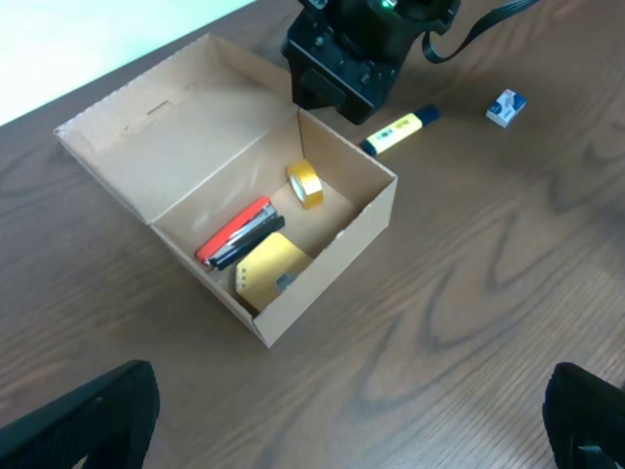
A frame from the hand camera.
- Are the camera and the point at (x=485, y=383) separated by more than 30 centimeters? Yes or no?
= Yes.
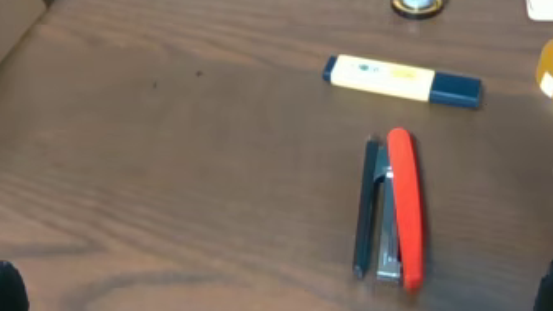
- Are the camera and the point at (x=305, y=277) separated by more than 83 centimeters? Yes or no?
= No.
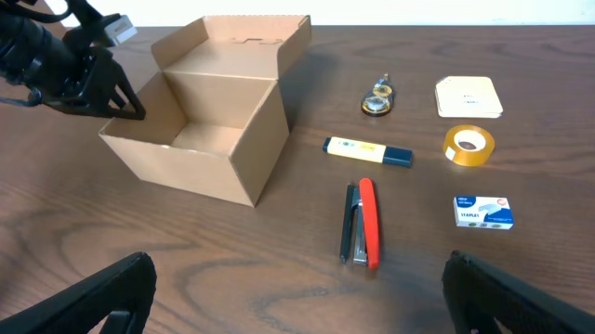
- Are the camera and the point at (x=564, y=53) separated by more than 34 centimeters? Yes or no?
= Yes.
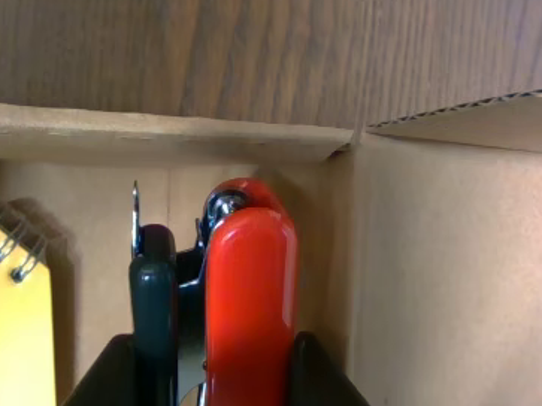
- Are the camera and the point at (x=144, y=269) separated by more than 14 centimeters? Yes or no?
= No.
